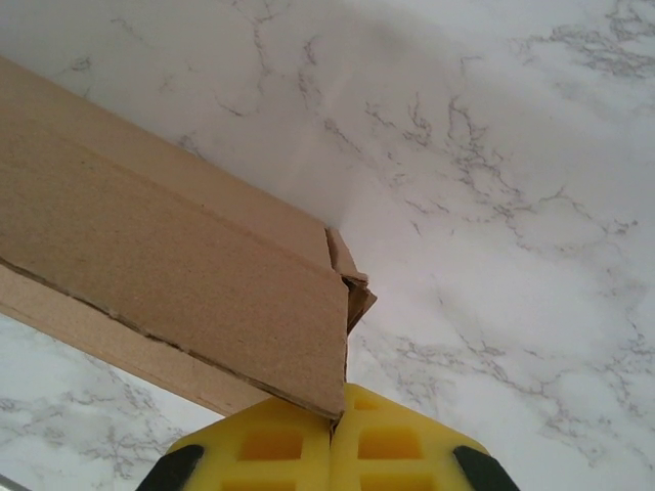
Report the depth value at point x=619, y=374.
Roughly 26.9 cm from the viewpoint.
Estimate how far from the lens point x=558, y=53 is.
Its depth is about 26.1 cm.
depth of point x=527, y=33
That's 26.1 cm.
What's the length of the vector from point x=558, y=53 to point x=592, y=20?
Roughly 3.0 cm.
Range to point x=515, y=453?
Estimated at 27.2 cm.
Is distance camera to point x=592, y=20 smaller than 50 cm?
Yes
depth of point x=85, y=442
It's 27.3 cm away.
What's the range from the camera to point x=116, y=416?
Looks like 27.3 cm.
